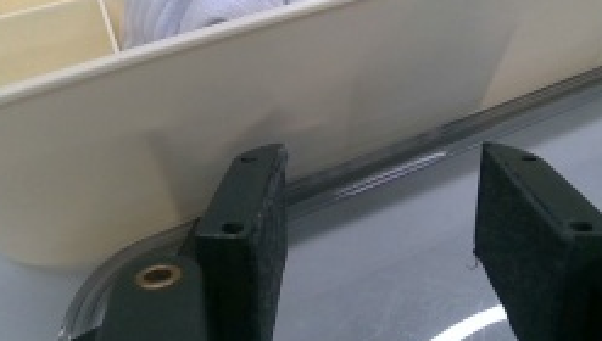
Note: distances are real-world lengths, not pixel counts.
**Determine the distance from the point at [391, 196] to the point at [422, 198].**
1.1 centimeters

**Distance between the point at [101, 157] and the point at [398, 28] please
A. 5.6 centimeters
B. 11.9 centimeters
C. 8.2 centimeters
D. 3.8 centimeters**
C

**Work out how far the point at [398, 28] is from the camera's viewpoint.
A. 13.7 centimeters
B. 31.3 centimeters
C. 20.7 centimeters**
A

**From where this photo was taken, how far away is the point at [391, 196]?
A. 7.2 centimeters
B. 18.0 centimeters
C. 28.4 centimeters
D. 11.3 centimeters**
B

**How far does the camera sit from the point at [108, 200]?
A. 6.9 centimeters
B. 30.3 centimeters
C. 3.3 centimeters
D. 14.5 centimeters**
D

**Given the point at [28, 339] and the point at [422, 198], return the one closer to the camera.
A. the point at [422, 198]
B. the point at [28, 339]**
B

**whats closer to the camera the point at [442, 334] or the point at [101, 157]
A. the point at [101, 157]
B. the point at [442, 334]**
A

